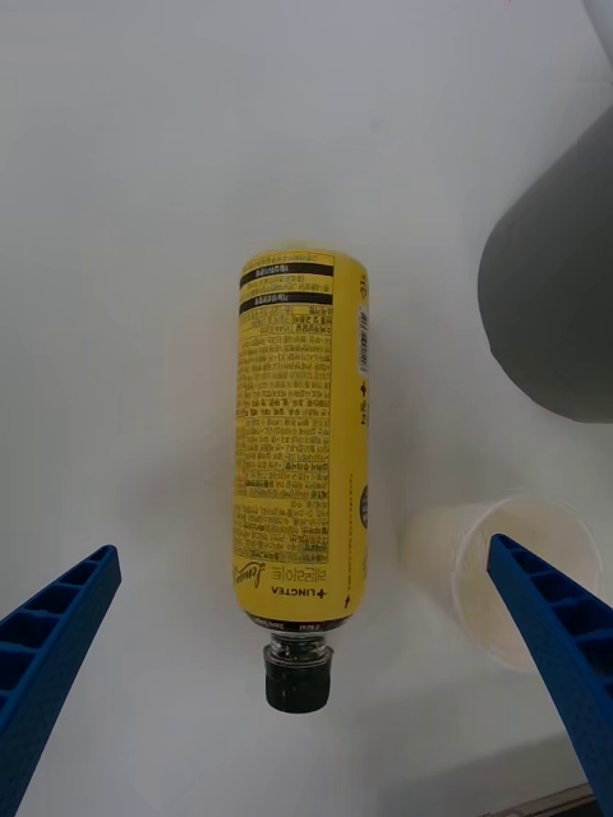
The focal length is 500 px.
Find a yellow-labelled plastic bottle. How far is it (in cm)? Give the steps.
Location: (300, 492)
Edges: (298, 711), (303, 248)
Size in pixels = √((303 - 298)² + (711 - 248)²) = 463 px
Real size ≈ 20.3 cm
Distance = focal length × real size / size in pixels = 500 × 20.3 / 463 = 21.9 cm
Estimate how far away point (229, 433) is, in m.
0.269
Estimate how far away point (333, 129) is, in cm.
30.0
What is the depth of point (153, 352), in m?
0.265
